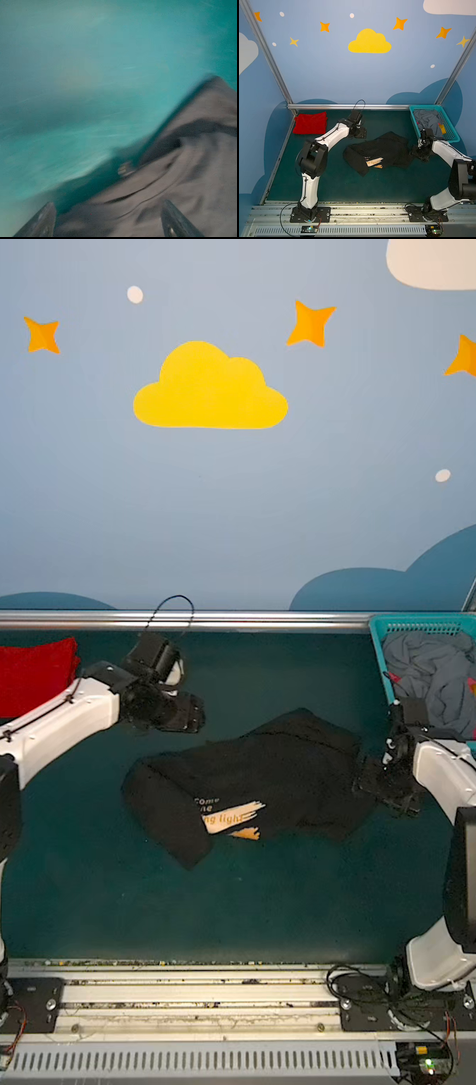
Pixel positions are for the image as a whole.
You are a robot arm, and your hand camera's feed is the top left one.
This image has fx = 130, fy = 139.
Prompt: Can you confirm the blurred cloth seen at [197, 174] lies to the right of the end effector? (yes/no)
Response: yes

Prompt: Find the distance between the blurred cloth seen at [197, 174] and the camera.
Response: 19.4 cm

